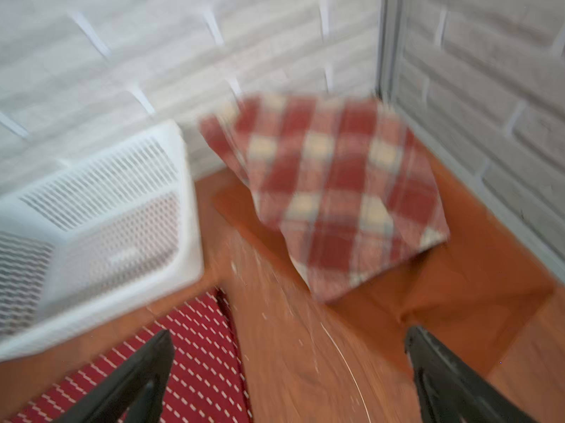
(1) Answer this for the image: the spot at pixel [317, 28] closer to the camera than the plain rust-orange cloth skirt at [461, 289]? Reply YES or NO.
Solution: NO
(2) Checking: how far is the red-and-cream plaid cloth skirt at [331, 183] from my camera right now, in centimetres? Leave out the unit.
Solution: 31.8
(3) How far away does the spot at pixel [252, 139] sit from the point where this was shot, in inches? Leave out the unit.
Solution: 14.3
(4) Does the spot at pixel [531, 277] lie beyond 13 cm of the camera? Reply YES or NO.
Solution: YES
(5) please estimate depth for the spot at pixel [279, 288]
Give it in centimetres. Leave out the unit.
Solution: 31.0
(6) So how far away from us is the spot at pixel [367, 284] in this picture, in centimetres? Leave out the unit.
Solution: 28.2
